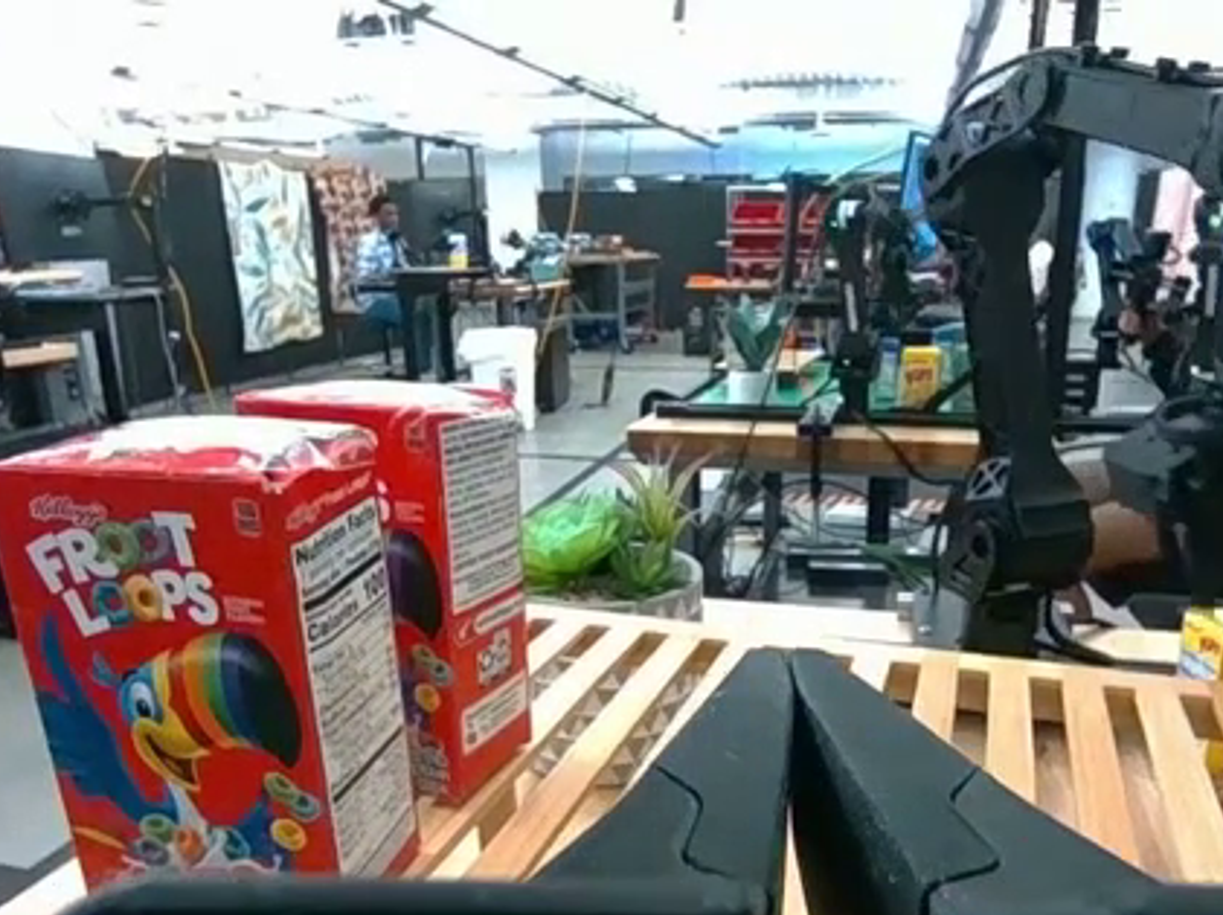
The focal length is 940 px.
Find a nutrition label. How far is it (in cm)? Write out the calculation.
Position in the image: (474, 437)
Endpoints: (479, 416), (483, 599)
Size in pixels = sqrt((483 - 479)**2 + (599 - 416)**2) = 183 px
Physical size ~ 5.4 cm
Distance = focal length * physical size / size in pixels = 940 * 5.4 / 183 = 27.7 cm
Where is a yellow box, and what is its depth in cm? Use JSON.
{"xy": [919, 373], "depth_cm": 182.8}
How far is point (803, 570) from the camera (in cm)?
286.4
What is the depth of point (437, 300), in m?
4.885
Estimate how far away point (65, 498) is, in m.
0.201
